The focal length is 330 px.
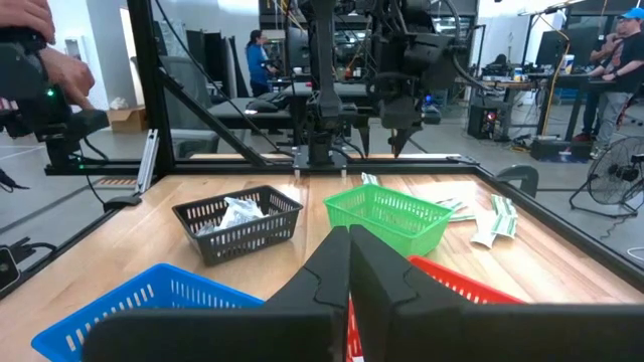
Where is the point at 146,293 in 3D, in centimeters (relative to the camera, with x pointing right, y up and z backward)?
(-16.7, -10.6, -31.1)

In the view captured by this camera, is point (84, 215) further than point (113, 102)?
No

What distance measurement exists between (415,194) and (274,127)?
0.759m

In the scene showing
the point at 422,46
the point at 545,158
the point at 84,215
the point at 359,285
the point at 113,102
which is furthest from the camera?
the point at 113,102

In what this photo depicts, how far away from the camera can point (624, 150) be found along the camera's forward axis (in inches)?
94.70

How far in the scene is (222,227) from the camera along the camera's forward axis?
1.356 feet

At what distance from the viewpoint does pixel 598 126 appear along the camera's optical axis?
310.3 cm

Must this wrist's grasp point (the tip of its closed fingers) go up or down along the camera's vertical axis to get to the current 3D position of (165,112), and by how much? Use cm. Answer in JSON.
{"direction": "up", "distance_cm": 17.9}

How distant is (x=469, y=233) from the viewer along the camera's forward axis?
20.14 inches

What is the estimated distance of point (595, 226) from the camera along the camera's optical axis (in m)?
2.164

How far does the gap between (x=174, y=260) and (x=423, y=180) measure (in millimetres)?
532

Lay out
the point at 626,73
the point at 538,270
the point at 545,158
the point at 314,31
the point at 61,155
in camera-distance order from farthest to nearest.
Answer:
the point at 545,158, the point at 626,73, the point at 61,155, the point at 314,31, the point at 538,270

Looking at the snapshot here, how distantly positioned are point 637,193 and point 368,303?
3.313 m

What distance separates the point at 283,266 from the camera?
422 millimetres

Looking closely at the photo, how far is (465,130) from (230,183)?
13.684 ft

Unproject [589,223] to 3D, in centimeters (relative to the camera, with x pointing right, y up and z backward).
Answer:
(183.2, -28.3, -221.0)

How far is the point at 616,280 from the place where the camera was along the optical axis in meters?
0.403

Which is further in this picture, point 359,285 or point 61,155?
point 61,155

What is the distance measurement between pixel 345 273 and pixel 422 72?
0.471 meters

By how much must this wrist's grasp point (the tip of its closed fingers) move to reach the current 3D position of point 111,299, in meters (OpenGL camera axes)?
(-0.195, -0.084, -0.175)

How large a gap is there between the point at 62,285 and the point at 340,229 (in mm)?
438

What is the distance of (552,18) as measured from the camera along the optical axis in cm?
339.7

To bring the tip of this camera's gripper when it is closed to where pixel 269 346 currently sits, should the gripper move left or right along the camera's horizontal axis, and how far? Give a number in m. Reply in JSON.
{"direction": "left", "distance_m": 0.016}

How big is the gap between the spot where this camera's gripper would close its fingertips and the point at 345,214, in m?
0.344

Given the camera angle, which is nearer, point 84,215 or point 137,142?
point 84,215

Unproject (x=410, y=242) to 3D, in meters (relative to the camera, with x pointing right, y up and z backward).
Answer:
(0.106, -0.072, -0.391)

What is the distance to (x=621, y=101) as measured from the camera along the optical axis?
2.818m
